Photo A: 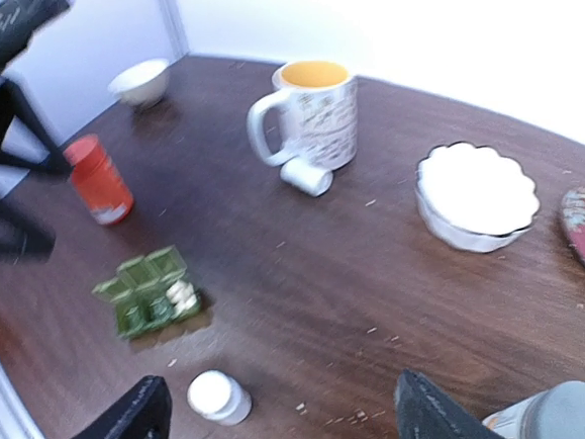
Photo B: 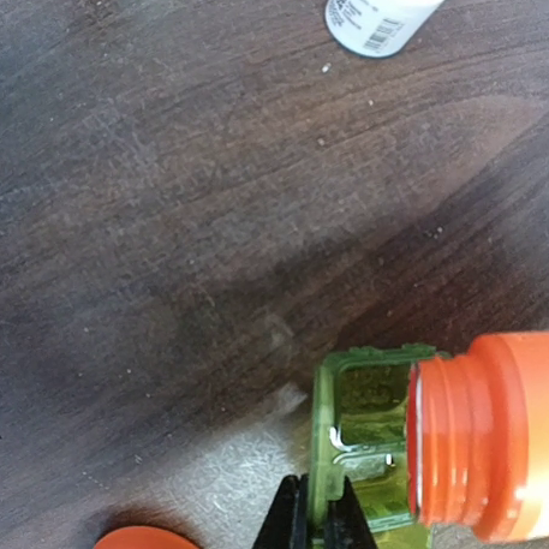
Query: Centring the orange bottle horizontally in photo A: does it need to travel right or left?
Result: Right
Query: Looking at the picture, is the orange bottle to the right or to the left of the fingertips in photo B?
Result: Right
